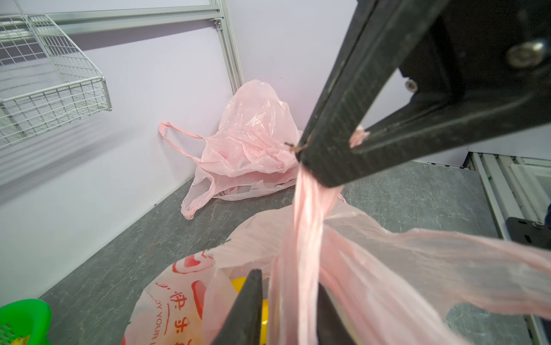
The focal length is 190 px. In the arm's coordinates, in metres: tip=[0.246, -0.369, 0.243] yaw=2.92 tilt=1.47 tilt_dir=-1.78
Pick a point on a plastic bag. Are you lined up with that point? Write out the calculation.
Plastic bag: at (247, 164)
Spot straight below the gripper: below the image
Offset right in the image ≈ -0.104 m
Offset up in the image ≈ 0.385 m
Image right, in the arm's axes = (cos(yaw), sin(yaw)) = (cos(2.92), sin(2.92)) = (-0.976, 0.220)
Image up, in the arm's axes = (-sin(yaw), cos(yaw)) = (-0.220, -0.976)
Move = offset right × image right + offset up × image up = -0.104 × (-0.976, 0.220) + 0.385 × (-0.220, -0.976) = (0.017, -0.399) m
Target = tip + move = (0.246, -0.369) + (0.017, -0.399) = (0.263, -0.768) m
Distance to move = √(0.017² + (-0.399)²) = 0.399 m
Lined up (within 0.02 m)? 0.399 ≥ 0.02, so no
